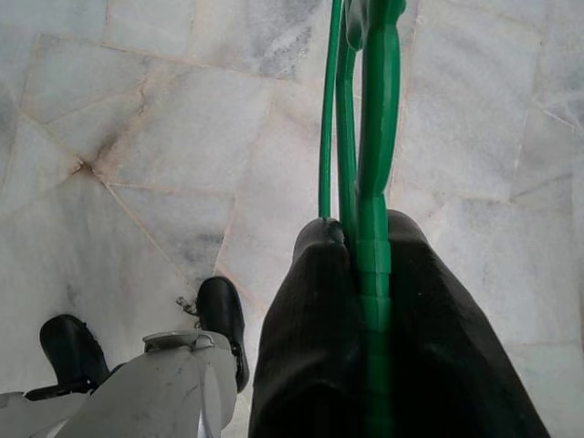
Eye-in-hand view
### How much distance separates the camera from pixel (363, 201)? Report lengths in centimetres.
Around 6.8 centimetres.

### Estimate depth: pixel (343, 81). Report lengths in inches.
About 4.0 inches from the camera.

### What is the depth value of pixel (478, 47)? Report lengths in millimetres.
The camera is 747 millimetres from pixel (478, 47).

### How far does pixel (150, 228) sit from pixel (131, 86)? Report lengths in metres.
I get 0.251 metres.

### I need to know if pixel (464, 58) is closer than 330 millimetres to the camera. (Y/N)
N

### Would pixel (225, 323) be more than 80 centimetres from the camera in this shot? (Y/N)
N

